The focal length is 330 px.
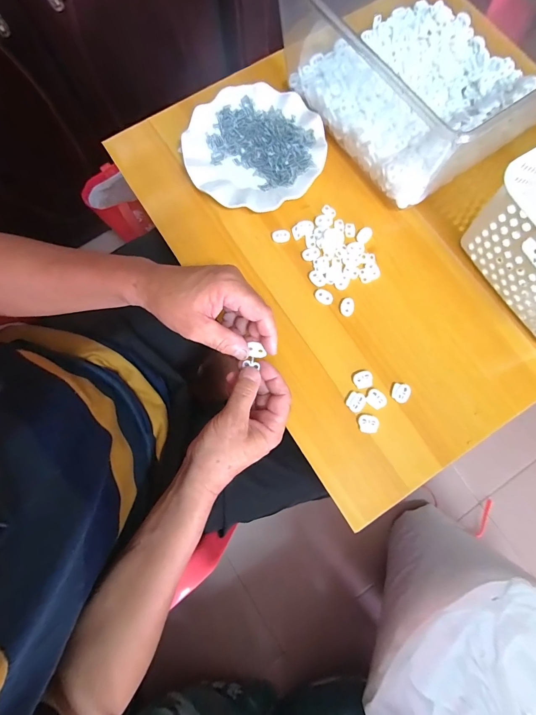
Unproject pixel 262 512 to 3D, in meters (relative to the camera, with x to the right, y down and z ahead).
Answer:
(-0.008, 0.213, 0.448)

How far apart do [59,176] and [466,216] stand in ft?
2.55

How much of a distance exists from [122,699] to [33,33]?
943 millimetres

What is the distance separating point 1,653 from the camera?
18.4cm

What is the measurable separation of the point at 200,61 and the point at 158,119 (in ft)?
1.38

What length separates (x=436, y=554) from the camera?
64.7cm

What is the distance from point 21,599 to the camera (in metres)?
0.21

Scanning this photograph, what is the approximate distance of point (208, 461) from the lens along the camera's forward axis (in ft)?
0.98

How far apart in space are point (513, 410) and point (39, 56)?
0.96 metres

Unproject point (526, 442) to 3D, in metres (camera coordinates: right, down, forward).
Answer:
(0.666, 0.219, 0.844)

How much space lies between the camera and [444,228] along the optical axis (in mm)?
423

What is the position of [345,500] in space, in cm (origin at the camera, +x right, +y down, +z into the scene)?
(8.5, 15.7, 35.8)

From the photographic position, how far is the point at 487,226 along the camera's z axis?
360mm

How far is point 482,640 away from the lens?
369 mm

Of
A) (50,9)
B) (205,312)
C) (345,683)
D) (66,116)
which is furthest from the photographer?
(66,116)

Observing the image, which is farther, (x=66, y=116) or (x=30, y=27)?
(x=66, y=116)

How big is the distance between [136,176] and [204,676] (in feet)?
3.14

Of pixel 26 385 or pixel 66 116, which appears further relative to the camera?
pixel 66 116

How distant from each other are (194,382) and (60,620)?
0.28 meters

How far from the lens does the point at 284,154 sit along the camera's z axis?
16.89 inches

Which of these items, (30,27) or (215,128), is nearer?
(215,128)

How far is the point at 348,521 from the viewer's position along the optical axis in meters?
0.35

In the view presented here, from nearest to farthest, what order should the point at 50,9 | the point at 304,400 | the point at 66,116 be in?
the point at 304,400 → the point at 50,9 → the point at 66,116
